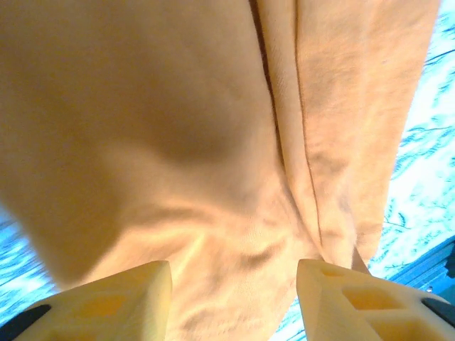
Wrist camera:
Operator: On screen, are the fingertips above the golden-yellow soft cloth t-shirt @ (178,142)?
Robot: no
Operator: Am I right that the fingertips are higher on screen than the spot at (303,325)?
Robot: yes
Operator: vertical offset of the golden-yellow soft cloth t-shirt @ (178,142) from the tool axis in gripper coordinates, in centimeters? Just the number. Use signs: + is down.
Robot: -3.8
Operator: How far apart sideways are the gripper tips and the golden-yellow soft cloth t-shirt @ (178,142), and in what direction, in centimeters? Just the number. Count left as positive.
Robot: 2.0
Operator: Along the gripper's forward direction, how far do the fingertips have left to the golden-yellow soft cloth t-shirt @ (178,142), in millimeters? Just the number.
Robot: 23
